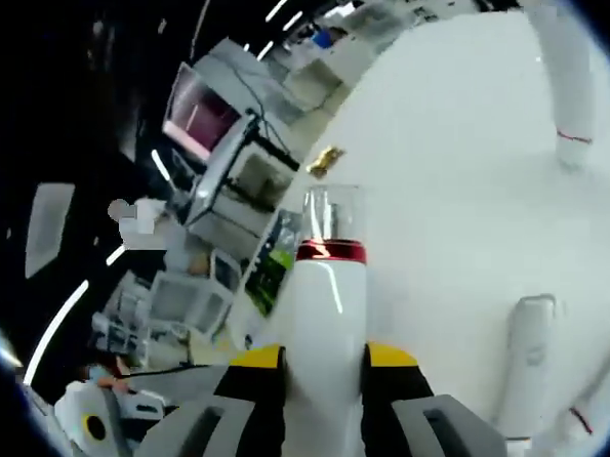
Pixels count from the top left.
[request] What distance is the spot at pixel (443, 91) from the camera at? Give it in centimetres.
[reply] 22.3
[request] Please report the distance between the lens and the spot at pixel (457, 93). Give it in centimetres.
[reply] 20.0
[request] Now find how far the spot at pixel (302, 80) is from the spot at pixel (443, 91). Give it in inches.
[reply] 124.0
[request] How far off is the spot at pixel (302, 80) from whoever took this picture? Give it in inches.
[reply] 104.7
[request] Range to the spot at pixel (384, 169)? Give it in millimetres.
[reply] 241
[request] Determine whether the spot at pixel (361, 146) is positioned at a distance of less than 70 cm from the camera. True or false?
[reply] true
